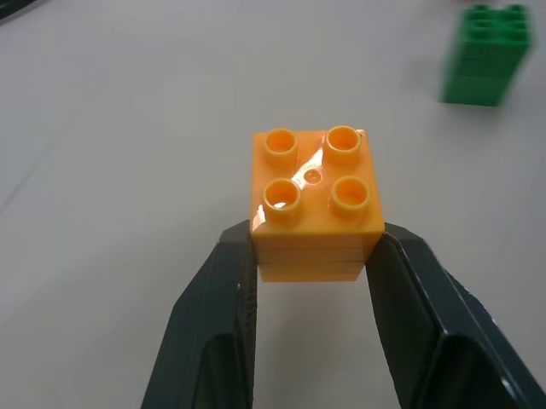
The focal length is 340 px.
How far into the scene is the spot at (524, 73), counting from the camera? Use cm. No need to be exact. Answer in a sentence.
It's about 18 centimeters away.

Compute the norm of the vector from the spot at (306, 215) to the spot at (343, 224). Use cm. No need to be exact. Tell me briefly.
1 centimeter

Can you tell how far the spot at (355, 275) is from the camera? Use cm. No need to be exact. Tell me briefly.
10 centimeters.

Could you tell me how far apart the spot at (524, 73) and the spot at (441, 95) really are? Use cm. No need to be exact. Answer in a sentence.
That's roughly 5 centimeters.

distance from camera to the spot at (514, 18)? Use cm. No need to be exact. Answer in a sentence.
I'd say 16 centimeters.

